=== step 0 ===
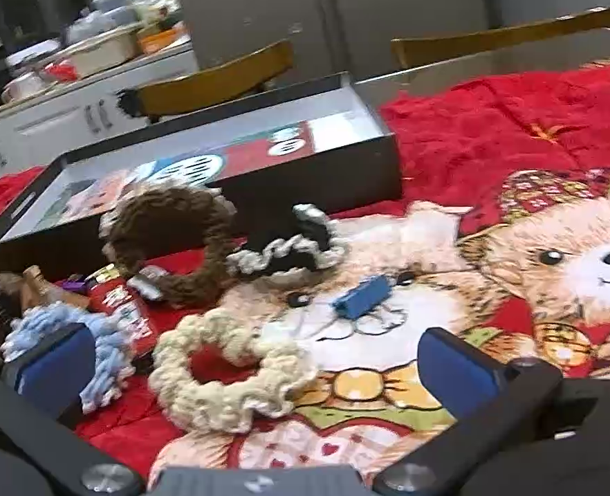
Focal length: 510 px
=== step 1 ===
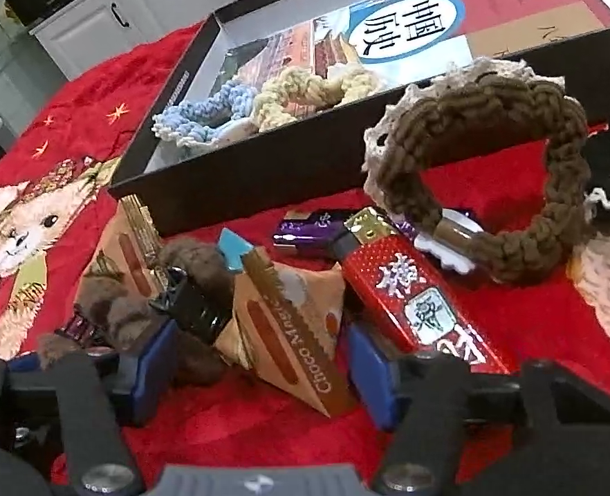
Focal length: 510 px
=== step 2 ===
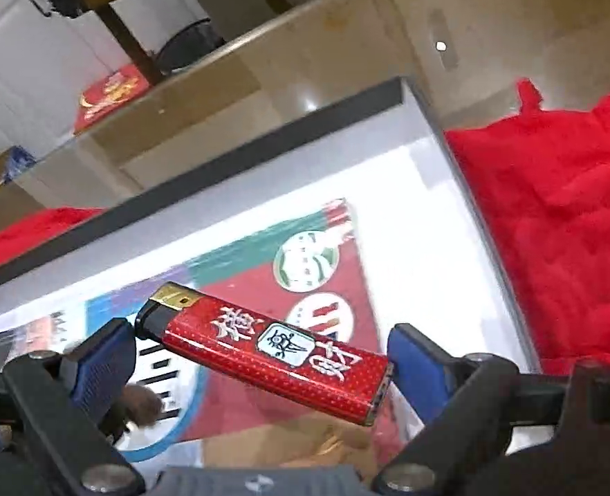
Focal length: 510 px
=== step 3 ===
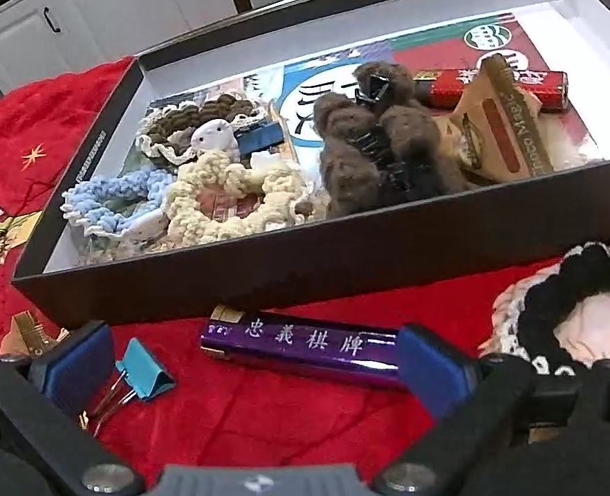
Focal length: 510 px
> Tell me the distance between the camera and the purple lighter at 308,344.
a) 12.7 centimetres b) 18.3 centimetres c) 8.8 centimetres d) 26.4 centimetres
b
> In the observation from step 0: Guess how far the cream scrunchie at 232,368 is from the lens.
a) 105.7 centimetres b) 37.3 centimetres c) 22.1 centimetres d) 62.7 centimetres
c
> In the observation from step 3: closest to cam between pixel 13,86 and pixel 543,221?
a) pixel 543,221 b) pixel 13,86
a
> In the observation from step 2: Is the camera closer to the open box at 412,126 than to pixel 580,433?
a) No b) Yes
a
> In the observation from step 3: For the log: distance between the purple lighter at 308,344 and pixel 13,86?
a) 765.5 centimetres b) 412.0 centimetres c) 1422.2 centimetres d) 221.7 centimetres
d
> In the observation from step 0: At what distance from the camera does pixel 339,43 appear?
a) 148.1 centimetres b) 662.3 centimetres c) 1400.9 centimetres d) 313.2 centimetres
a
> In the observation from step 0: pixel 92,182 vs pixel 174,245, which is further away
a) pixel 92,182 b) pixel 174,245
a
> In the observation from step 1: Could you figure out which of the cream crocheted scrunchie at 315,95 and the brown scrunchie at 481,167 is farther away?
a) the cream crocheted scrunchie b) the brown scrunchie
a
